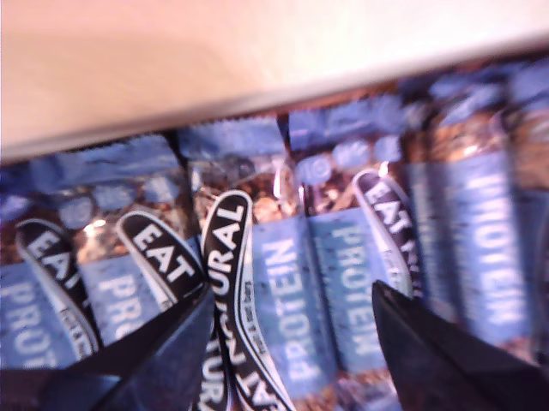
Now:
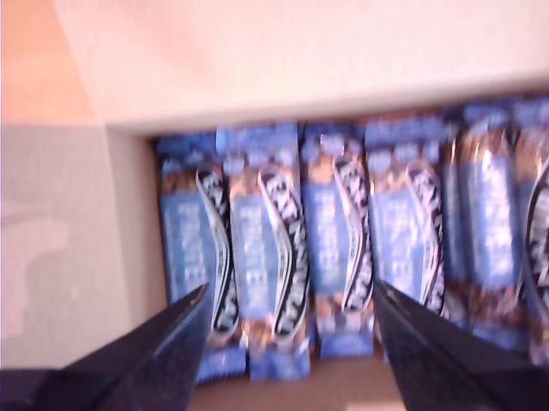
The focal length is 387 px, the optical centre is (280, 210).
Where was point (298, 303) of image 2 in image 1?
[216, 401]
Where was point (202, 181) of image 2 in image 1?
[26, 241]
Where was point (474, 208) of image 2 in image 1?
[460, 228]
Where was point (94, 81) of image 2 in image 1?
out of view
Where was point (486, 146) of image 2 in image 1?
[470, 139]
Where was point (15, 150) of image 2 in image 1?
out of view
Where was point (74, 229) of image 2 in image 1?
out of view
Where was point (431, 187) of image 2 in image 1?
[393, 199]
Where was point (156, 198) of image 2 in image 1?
out of view
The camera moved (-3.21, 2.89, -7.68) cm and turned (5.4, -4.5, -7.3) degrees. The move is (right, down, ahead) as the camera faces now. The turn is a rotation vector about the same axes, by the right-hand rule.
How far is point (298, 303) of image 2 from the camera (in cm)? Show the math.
Same point in image 1: (216, 401)
Lens distortion: small
With the camera's turn undone = (216, 401) rotated by (-5.4, 4.5, 7.3) degrees = (217, 437)
Disparity in y = 437 − 303 = 134 px
Pixels from centre = 437 − 210 = 227 px
Depth = (focal length × move down − pixels from centre × move ahead) ÷ disparity = (387 × 2.89 − 227 × (-7.68)) ÷ 134 = (1118.43 − (-1743.36)) ÷ 134 = 2861.79 ÷ 134 = 21.4 cm
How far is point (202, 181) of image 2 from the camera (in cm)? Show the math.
Same point in image 1: (26, 241)
Lens distortion: small
With the camera's turn undone = (26, 241) rotated by (-5.4, 4.5, 7.3) degrees = (62, 246)
Disparity in x = 62 − 202 = -140 px
Pixels from centre = 62 − 280 = -218 px
Depth = (focal length × move right − pixels from centre × move ahead) ÷ disparity = (387 × (-3.21) − (-218) × (-7.68)) ÷ (-140) = (-1242.27 − 1674.24) ÷ (-140) = -2916.51 ÷ (-140) = 20.8 cm
